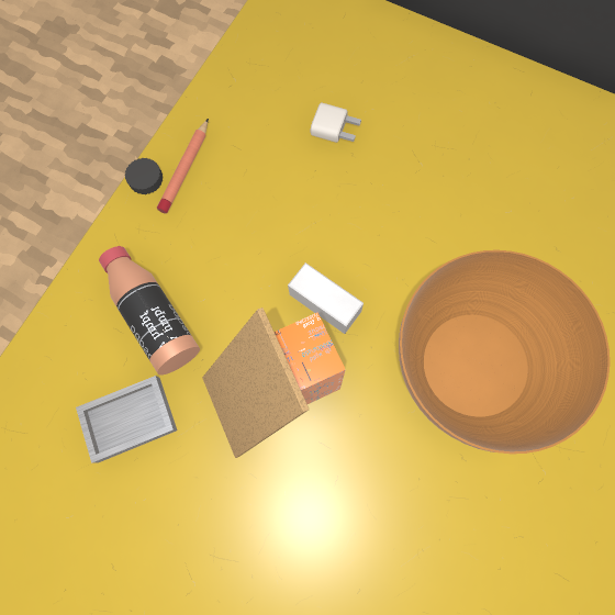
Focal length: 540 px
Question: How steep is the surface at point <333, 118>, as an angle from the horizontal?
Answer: about 0°

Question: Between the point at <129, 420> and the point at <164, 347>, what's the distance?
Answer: about 8.9 centimeters

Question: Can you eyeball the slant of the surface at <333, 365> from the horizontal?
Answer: about 0°

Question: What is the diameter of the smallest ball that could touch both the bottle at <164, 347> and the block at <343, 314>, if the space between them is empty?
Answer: about 10.9 centimeters

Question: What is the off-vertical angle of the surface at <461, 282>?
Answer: about 23°

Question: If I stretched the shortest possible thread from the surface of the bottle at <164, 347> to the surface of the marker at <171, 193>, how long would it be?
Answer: about 6.1 centimeters

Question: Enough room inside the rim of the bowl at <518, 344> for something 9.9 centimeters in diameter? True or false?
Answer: true

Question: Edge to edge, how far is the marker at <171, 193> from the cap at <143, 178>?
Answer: about 1.1 centimeters

